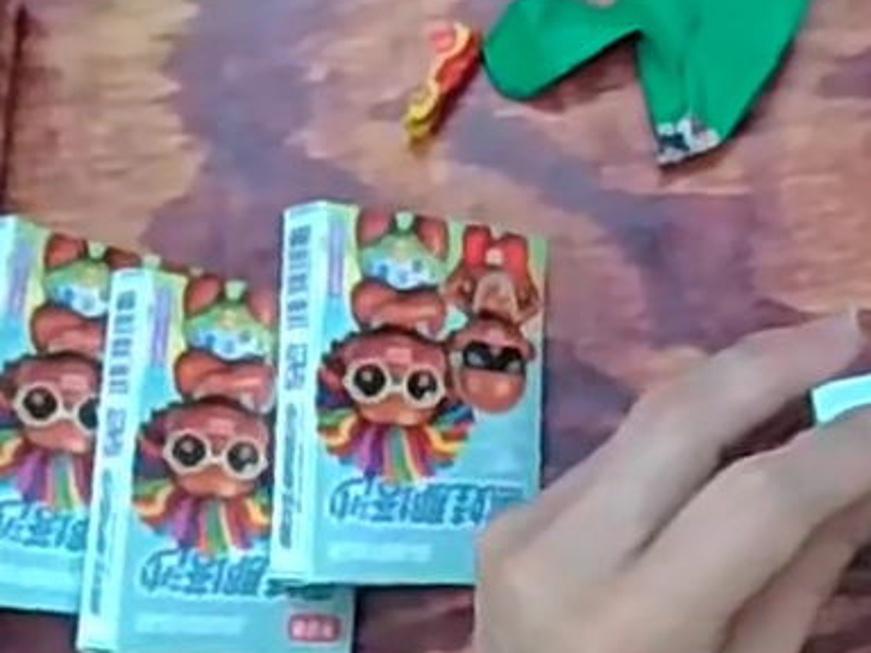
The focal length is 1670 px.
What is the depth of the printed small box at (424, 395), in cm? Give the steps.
Opposite edges: (407, 211), (407, 586)
True size ≈ 9.4 cm
Size in pixels = 586 - 211 = 375 px
Distance from the camera = focal length · true size / size in pixels = 1670 · 9.4 / 375 = 41.9 cm
